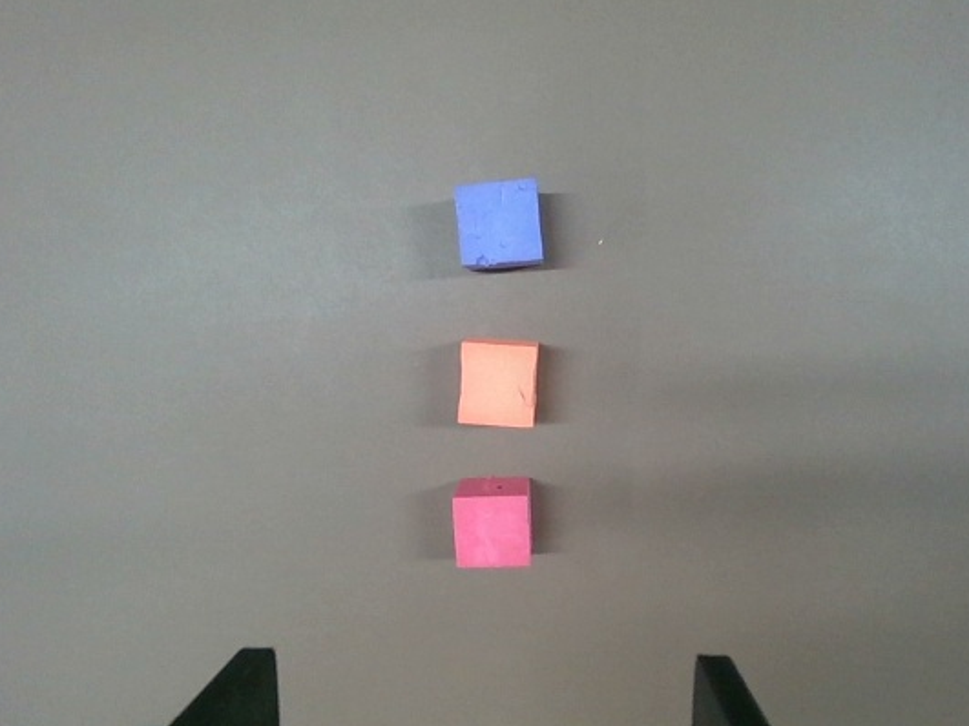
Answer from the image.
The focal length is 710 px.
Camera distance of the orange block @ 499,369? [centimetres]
55.1 centimetres

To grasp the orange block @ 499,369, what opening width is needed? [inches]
2.2 inches

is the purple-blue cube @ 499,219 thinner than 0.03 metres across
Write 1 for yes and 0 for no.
0

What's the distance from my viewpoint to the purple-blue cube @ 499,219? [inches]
20.6 inches

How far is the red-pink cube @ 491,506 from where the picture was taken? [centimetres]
56.2 centimetres

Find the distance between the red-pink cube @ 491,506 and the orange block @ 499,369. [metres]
0.108 metres

